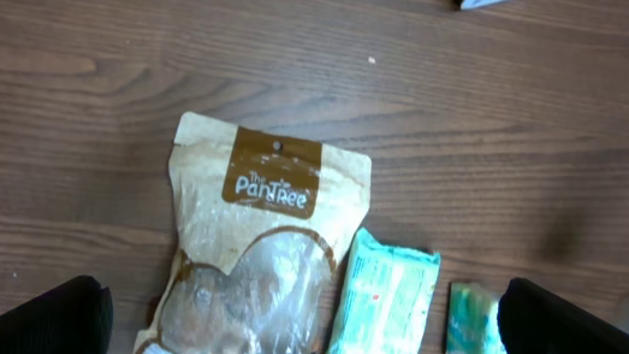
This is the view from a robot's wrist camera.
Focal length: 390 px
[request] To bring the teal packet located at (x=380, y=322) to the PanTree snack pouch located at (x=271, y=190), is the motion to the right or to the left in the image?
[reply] left
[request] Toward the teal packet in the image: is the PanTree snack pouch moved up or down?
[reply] down
